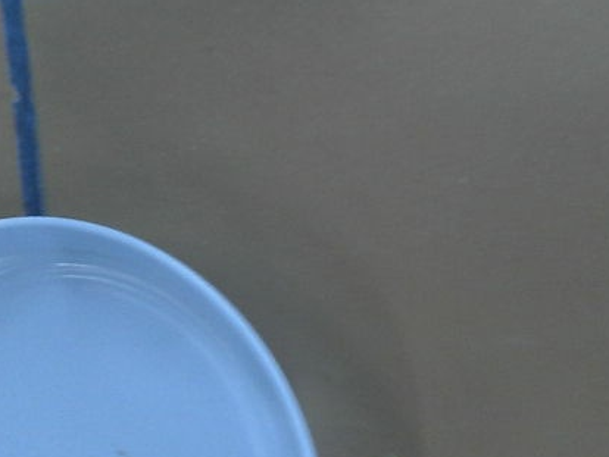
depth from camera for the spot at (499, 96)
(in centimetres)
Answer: 22.9 centimetres
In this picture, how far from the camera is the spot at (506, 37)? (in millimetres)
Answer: 228 millimetres
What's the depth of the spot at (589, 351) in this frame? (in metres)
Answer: 0.224 metres
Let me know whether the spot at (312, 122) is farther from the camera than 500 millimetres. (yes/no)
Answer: no
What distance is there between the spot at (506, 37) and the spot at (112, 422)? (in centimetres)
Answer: 19.9 centimetres
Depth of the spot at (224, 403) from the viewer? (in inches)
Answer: 9.7 inches
